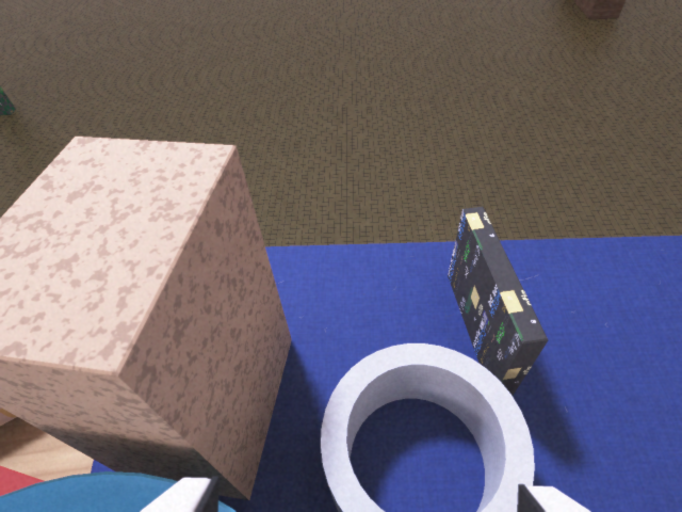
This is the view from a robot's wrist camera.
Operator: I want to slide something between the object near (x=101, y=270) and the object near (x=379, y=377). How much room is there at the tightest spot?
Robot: 3.9 cm
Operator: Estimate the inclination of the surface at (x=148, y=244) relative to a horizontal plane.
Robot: 0 deg
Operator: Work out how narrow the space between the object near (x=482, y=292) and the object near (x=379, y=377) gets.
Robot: 1.1 cm
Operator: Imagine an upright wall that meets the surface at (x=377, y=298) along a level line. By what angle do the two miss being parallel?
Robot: 90 deg
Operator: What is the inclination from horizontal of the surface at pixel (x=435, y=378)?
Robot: 90 deg
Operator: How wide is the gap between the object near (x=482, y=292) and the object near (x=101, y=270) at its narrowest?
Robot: 12.1 cm
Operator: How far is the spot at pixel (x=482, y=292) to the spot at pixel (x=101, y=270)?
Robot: 20.3 cm
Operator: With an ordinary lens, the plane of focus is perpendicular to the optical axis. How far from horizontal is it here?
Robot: 40 deg
